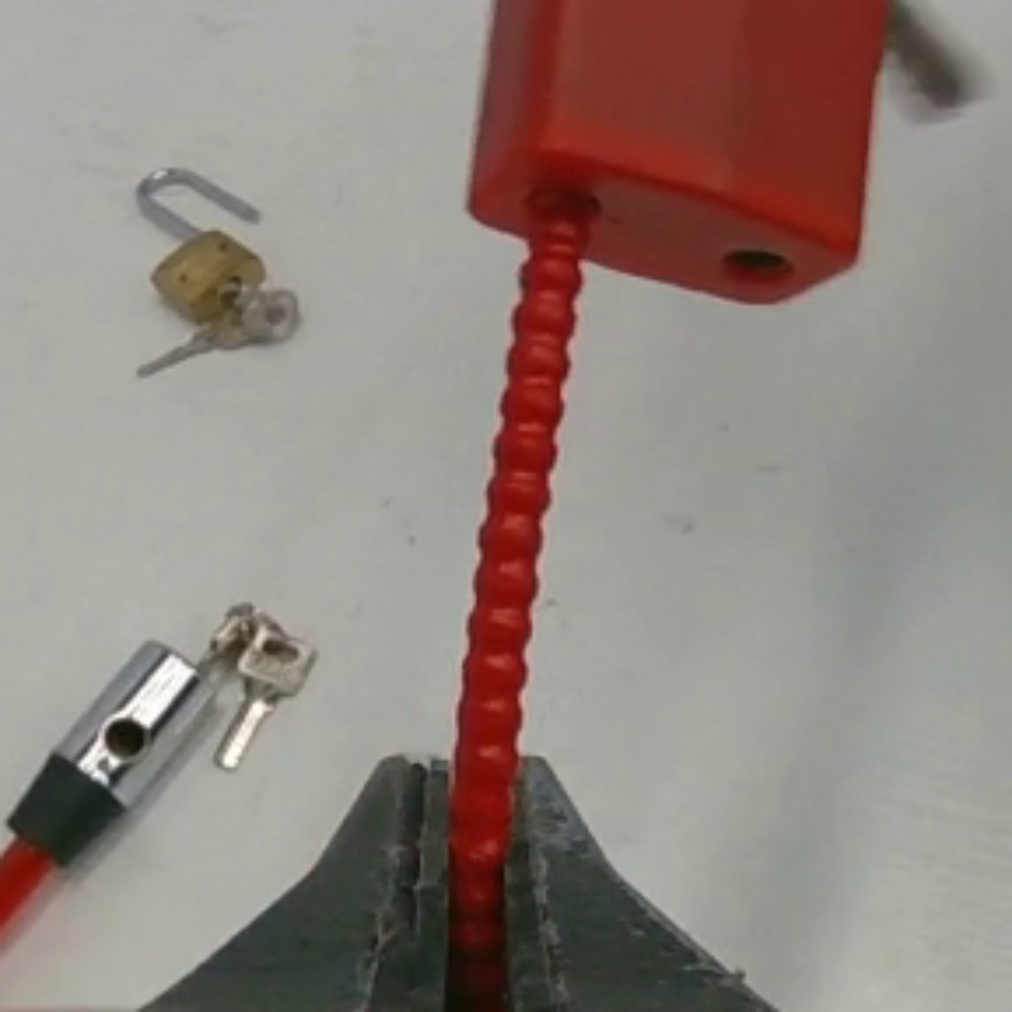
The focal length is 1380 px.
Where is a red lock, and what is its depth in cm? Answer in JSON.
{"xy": [691, 15], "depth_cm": 11.1}
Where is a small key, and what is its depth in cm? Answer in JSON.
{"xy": [278, 663], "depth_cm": 37.5}
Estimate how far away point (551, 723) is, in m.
0.351
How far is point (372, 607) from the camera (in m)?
0.383
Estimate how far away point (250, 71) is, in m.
0.539
